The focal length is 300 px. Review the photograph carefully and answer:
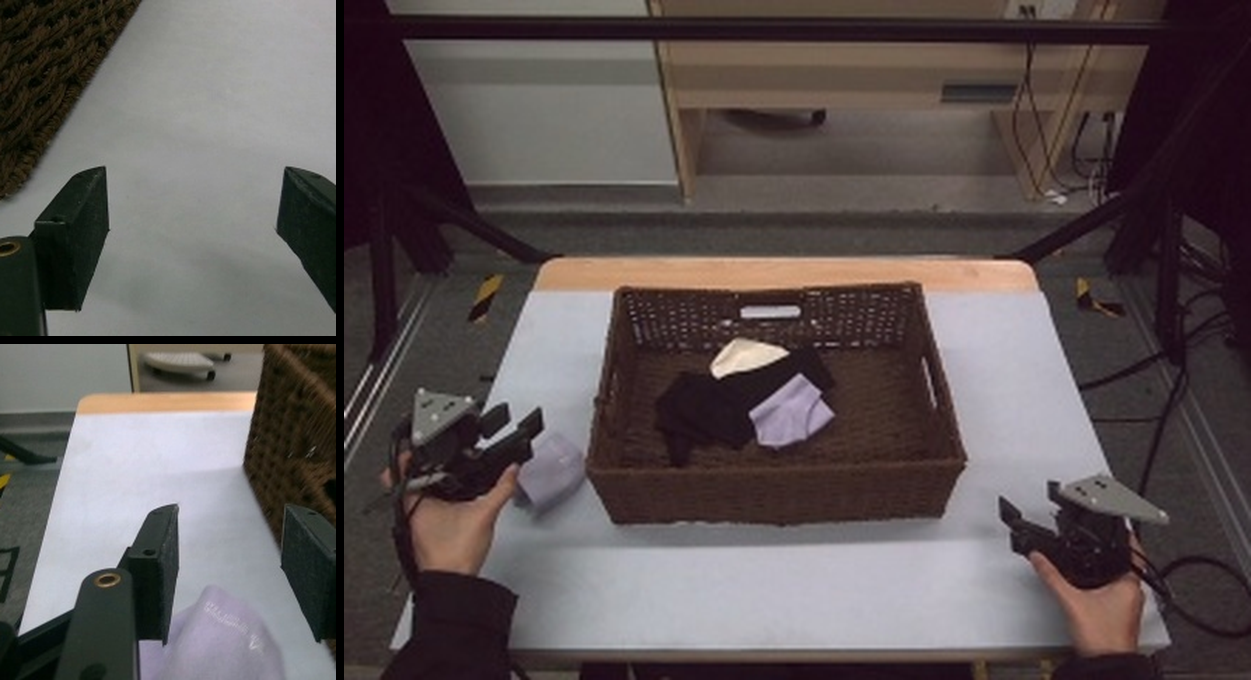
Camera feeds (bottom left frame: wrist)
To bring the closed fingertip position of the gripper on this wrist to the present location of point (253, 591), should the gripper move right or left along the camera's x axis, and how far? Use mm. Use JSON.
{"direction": "right", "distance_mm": 41}

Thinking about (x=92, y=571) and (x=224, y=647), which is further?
(x=92, y=571)

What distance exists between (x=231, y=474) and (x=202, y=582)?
12.8cm

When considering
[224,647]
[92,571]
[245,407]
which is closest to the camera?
[224,647]

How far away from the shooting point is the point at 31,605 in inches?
8.63

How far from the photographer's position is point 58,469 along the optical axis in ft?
4.25

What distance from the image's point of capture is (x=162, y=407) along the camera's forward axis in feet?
1.39

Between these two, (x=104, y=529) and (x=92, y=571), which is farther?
(x=104, y=529)

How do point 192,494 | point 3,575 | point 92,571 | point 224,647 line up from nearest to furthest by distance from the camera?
point 224,647, point 92,571, point 192,494, point 3,575

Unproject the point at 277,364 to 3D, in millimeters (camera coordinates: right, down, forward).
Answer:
(79, -107, 211)

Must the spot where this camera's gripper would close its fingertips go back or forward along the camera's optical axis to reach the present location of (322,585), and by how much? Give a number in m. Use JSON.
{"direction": "back", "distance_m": 0.039}

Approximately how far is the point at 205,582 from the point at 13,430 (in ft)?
5.00

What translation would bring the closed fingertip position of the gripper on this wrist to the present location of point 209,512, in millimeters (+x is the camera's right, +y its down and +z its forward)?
(16, -7, 159)

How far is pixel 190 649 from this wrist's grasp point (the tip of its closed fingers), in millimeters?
113

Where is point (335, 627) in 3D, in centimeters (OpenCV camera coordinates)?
(4.3, 3.0, 7.3)

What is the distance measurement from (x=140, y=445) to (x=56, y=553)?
154 millimetres

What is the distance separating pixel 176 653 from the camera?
0.624 feet

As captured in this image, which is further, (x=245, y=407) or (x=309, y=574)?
(x=245, y=407)

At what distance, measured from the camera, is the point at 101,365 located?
1.32 m

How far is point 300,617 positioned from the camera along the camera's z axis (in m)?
0.20

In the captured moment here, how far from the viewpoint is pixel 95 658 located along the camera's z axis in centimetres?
5.0

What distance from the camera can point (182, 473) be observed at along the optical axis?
0.31m

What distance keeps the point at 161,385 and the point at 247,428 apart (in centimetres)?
155.2

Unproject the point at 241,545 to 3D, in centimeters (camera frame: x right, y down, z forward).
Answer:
(6.1, 2.7, 24.6)

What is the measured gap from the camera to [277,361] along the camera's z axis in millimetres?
210

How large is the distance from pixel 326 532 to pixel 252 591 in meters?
0.15

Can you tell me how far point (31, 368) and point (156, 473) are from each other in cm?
127.8
